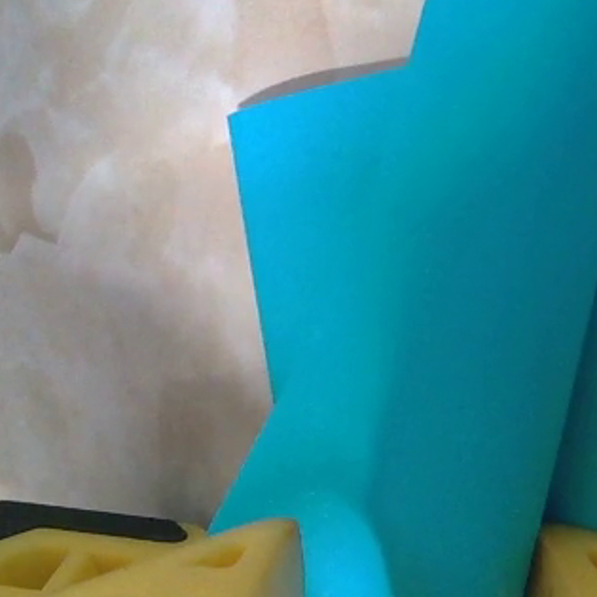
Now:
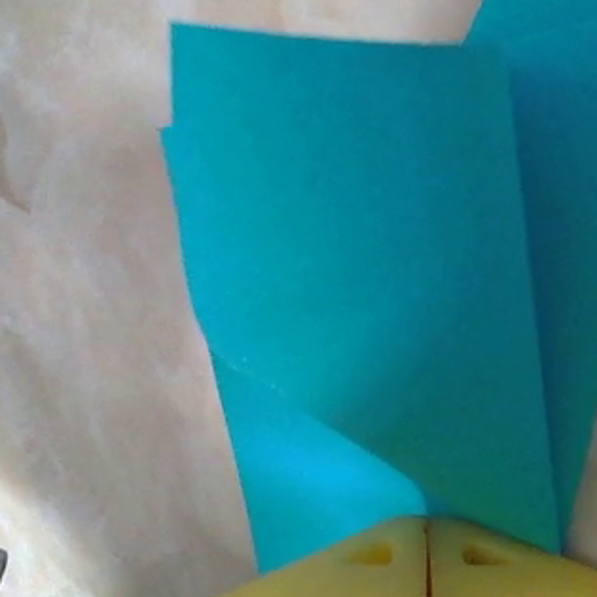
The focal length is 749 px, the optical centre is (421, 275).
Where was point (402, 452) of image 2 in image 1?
moved
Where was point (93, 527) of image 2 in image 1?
hidden
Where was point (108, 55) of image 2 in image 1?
[147, 74]
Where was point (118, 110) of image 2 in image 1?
[155, 125]
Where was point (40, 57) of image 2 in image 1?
[75, 87]
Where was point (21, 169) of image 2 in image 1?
[50, 200]
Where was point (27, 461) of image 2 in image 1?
hidden
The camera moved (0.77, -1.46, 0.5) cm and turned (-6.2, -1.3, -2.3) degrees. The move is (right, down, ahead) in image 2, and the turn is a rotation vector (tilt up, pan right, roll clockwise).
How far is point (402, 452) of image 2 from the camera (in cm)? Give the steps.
In image 1: it moved, so can't triangulate
Estimated depth ≈ 8.6 cm
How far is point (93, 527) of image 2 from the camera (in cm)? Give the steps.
In image 1: hidden, so can't triangulate
Estimated depth ≈ 17.9 cm
